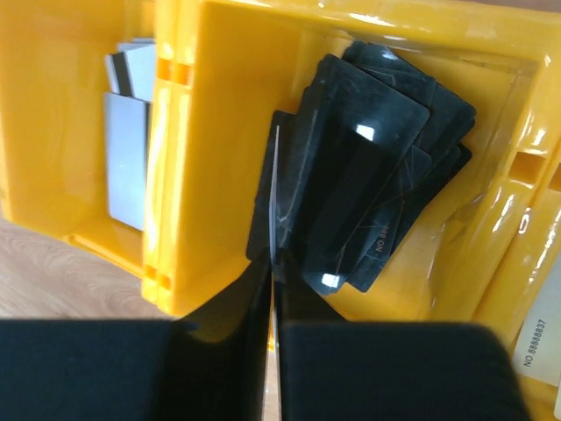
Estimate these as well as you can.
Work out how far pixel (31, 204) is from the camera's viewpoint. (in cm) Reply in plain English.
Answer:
That's 22.6 cm.
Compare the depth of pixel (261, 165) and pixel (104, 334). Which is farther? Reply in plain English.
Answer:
Pixel (261, 165), I'd say.
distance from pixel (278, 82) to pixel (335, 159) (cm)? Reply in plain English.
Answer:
~4.5 cm
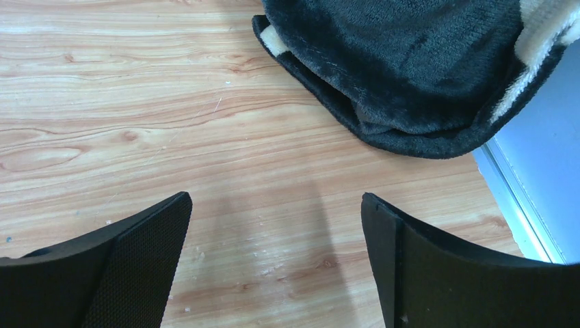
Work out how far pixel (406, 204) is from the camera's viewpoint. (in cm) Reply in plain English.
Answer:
That's 21.5 cm.
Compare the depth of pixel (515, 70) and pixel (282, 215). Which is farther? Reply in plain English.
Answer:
Pixel (282, 215), I'd say.
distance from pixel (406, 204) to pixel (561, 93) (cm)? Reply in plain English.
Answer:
~16.4 cm
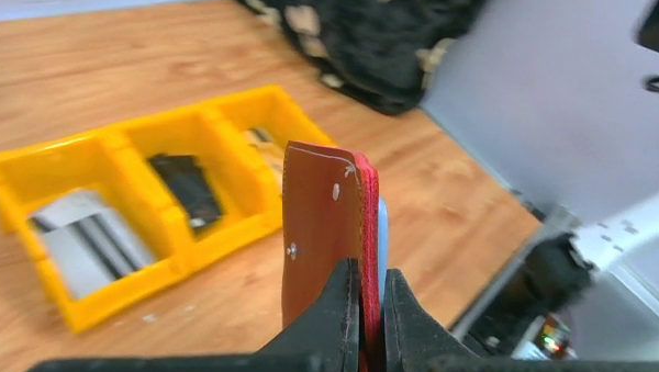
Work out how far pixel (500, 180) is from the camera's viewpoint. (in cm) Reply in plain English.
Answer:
That's 93.0 cm.
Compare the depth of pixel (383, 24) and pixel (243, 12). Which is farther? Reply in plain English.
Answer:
Pixel (243, 12), I'd say.
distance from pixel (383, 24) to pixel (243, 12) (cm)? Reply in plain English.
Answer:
~30.6 cm
